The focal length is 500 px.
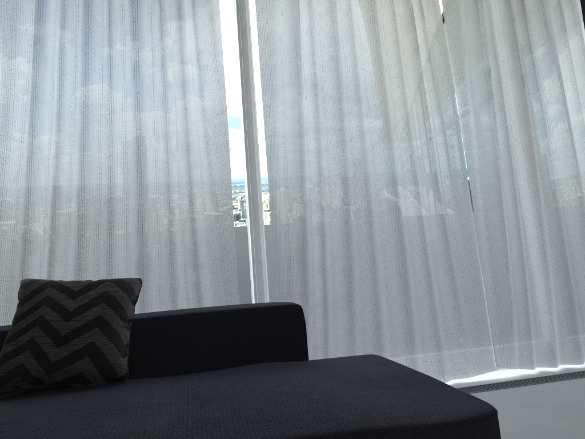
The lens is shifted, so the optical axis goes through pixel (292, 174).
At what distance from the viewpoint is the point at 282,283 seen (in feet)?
8.17

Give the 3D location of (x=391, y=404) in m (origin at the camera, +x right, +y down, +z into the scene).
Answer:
(0.23, 0.53, 1.16)

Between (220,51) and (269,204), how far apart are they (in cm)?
87

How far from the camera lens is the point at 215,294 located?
2474mm

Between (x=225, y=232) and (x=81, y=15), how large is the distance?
134 cm

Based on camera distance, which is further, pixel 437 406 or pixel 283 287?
pixel 283 287

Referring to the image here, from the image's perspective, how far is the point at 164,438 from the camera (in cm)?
101

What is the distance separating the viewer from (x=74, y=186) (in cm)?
245

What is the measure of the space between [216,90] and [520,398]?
204cm

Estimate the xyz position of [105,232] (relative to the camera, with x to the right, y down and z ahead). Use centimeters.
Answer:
(-89, 28, 241)

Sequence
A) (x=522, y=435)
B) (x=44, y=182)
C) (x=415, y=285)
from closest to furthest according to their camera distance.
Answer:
(x=522, y=435)
(x=44, y=182)
(x=415, y=285)

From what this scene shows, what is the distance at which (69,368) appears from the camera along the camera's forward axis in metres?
1.50

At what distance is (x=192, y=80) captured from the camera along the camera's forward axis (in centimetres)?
267

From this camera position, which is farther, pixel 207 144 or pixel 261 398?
pixel 207 144

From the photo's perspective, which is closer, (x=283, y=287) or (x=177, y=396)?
(x=177, y=396)

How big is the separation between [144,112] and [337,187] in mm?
1056

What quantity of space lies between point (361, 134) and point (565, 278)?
1.38 m

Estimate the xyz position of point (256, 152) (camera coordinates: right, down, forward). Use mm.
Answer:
(-192, -116, 2720)

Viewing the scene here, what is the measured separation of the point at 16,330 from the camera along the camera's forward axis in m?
1.57

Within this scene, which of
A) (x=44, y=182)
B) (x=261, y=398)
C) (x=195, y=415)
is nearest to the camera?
(x=195, y=415)

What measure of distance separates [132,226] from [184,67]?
850 millimetres

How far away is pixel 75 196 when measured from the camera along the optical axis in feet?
7.94

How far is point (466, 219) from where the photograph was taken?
107 inches
